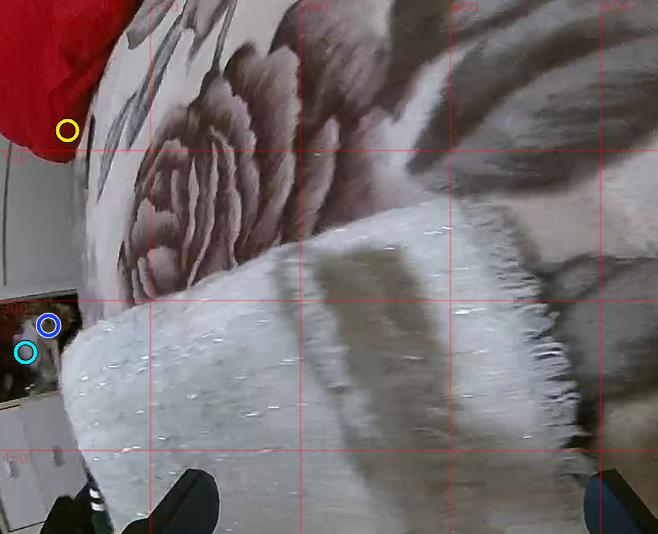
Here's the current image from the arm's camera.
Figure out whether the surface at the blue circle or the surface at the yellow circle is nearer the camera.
surface at the yellow circle
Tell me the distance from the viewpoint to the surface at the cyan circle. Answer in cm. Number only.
132
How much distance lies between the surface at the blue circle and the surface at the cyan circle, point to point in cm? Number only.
15
